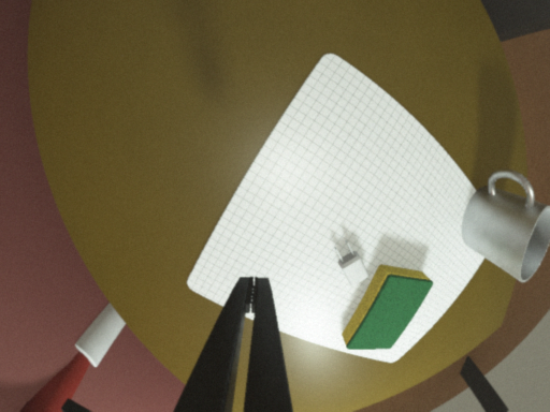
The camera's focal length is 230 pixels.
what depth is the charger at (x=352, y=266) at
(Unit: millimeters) 211mm
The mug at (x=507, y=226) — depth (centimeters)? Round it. 15cm
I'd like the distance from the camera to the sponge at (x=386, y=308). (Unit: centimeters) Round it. 22cm
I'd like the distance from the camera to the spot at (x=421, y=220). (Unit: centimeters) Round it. 22cm
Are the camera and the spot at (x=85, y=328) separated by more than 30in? No
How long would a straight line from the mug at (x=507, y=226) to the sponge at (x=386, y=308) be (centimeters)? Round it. 17cm
